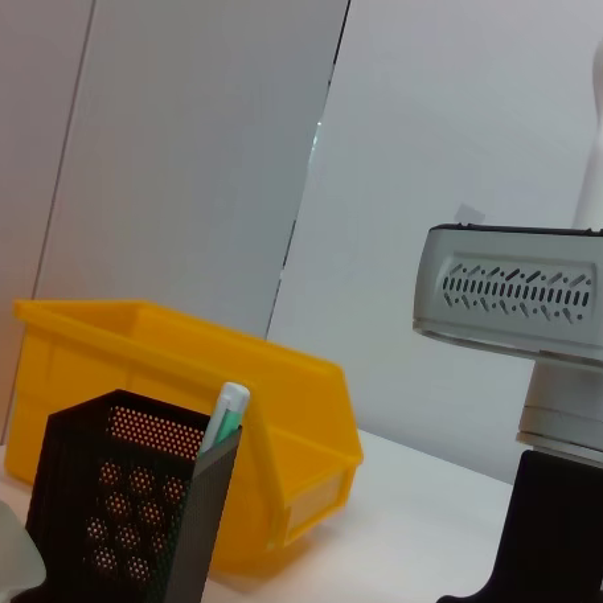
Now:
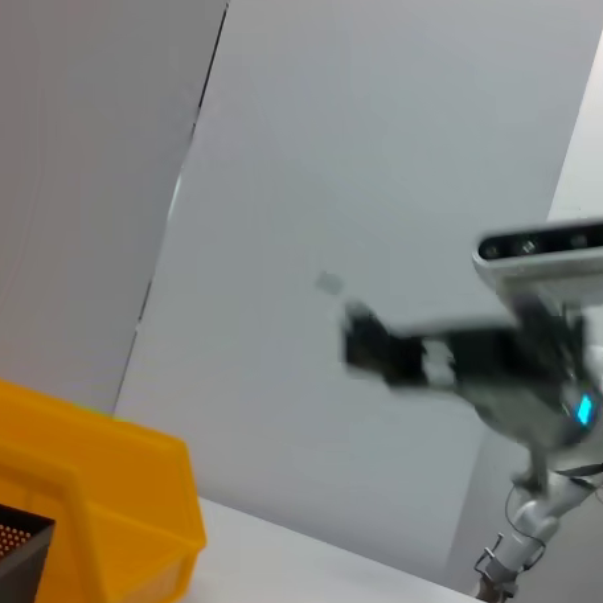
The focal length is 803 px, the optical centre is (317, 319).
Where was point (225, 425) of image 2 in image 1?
[369, 357]
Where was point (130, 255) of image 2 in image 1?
[277, 197]
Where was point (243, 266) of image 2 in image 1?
[384, 203]
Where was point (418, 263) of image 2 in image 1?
[562, 194]
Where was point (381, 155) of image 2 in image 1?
[523, 84]
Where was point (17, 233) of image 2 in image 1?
[180, 177]
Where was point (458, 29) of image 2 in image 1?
out of view
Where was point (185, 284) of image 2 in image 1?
[328, 223]
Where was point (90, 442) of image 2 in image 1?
[255, 366]
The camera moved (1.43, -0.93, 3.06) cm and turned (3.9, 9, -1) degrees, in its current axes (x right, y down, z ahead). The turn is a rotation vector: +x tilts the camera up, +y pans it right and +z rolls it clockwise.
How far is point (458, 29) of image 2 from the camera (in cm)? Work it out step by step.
Match in image 1: out of view, so can't triangulate
Estimated depth: about 84.9 cm
